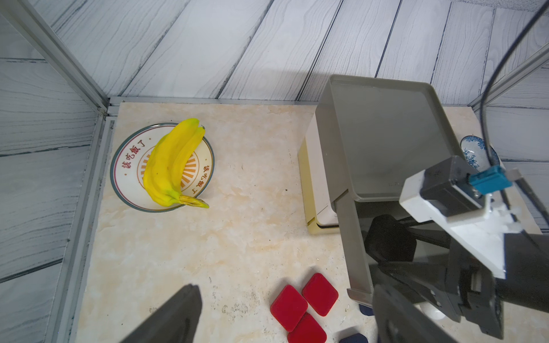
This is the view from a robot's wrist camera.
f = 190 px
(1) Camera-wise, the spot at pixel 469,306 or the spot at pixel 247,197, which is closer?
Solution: the spot at pixel 469,306
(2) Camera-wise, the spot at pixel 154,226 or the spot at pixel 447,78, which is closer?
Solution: the spot at pixel 154,226
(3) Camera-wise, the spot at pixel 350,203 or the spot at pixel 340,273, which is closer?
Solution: the spot at pixel 350,203
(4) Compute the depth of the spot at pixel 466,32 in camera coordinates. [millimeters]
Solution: 472 mm
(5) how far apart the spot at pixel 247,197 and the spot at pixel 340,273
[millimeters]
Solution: 251 mm
